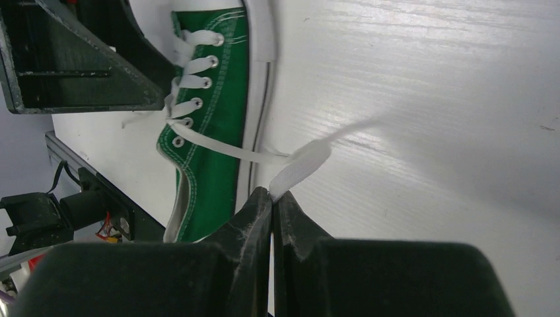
Q1. Would you say the surface at (18, 111) lies more than 30 cm from where the camera is? (Y/N)
A1. N

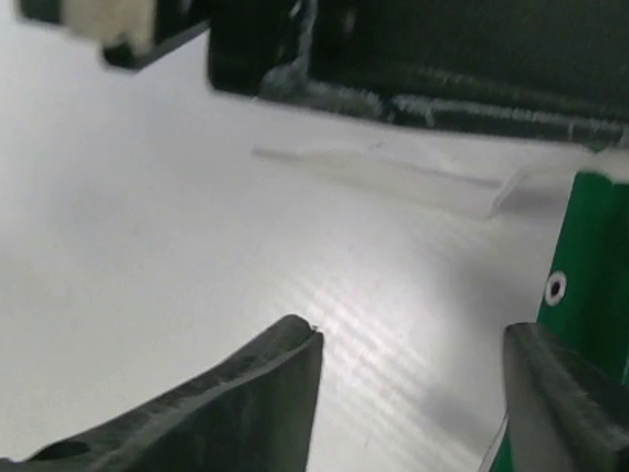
Q2. Would you say the surface at (2, 192) lies more than 40 cm from where the camera is? (Y/N)
A2. N

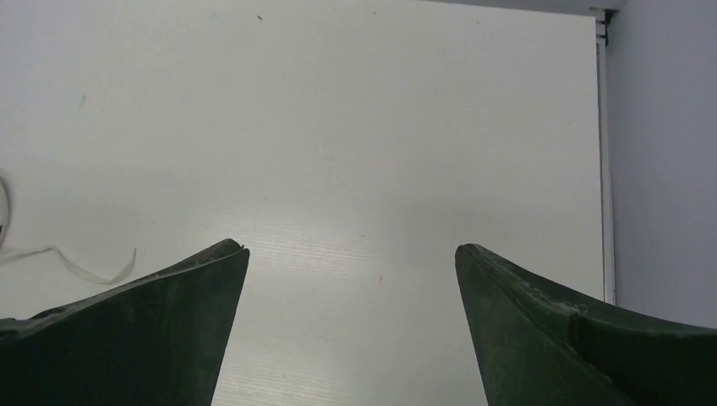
Q3. Would you say the surface at (268, 356) lies more than 30 cm from where the camera is? (Y/N)
A3. Y

